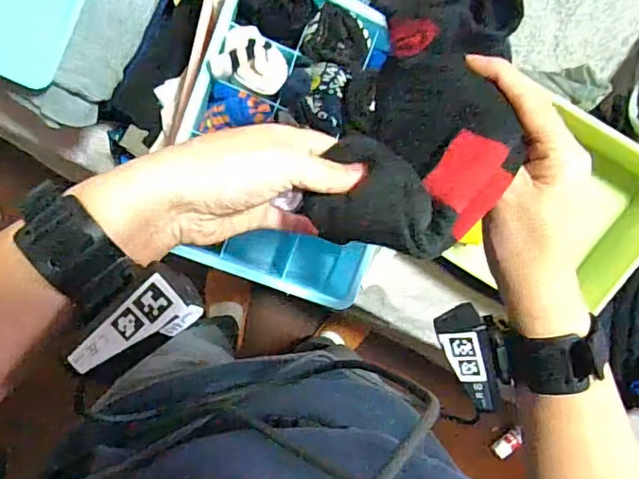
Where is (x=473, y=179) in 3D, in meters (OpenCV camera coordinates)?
(0.082, -0.031, 0.293)

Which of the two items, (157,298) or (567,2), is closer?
(157,298)

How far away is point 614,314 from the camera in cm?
79.6

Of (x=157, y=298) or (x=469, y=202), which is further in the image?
(x=469, y=202)

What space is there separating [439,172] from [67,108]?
0.494 m

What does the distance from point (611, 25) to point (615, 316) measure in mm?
410

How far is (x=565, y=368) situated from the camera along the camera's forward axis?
1.018 feet

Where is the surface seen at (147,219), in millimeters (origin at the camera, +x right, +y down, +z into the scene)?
(-87, -10, 276)

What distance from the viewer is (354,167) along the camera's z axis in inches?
12.61

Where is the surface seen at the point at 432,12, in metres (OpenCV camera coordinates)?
(0.062, -0.124, 0.305)

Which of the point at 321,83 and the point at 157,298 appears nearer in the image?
the point at 157,298

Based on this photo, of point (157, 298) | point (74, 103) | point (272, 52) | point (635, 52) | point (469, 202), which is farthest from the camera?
point (635, 52)

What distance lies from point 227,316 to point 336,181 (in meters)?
0.977

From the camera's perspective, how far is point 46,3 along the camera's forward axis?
0.586 metres

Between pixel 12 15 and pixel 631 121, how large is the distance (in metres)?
0.742

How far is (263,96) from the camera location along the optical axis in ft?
1.889

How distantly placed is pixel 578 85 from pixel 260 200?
1.924 ft

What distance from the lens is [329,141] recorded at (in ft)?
1.101

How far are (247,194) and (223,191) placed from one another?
1.3 cm

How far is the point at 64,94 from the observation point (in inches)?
24.59

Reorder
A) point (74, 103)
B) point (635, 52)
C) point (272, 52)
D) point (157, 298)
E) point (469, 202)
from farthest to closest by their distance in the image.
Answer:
1. point (635, 52)
2. point (74, 103)
3. point (272, 52)
4. point (469, 202)
5. point (157, 298)

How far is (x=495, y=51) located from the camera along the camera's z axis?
30.3cm

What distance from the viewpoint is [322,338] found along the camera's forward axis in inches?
50.15
